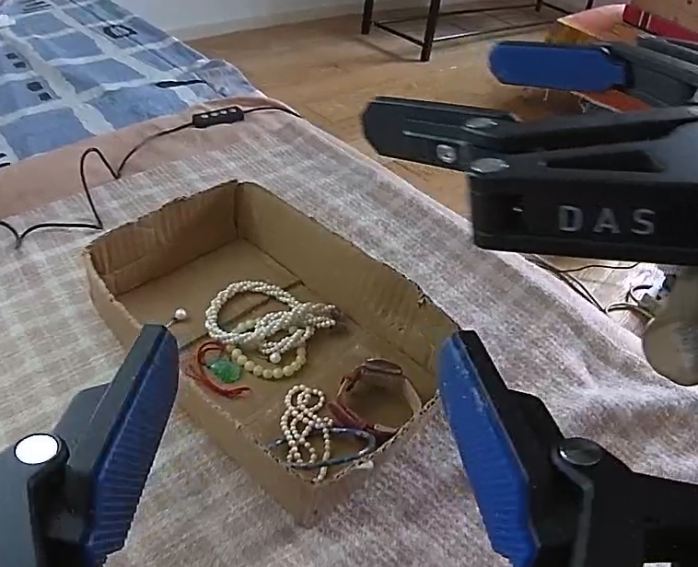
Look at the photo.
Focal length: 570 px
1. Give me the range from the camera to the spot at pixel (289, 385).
The camera is 40.4 centimeters from the spot at pixel (289, 385).
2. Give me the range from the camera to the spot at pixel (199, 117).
The camera is 67.2 centimeters from the spot at pixel (199, 117).
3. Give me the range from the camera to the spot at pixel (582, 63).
The camera is 19.2 centimeters from the spot at pixel (582, 63).
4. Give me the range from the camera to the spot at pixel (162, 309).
The camera is 43.5 centimeters from the spot at pixel (162, 309).
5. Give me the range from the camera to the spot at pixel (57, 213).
The camera is 50.8 centimeters from the spot at pixel (57, 213).
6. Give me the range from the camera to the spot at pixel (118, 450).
The camera is 8.5 centimeters from the spot at pixel (118, 450).
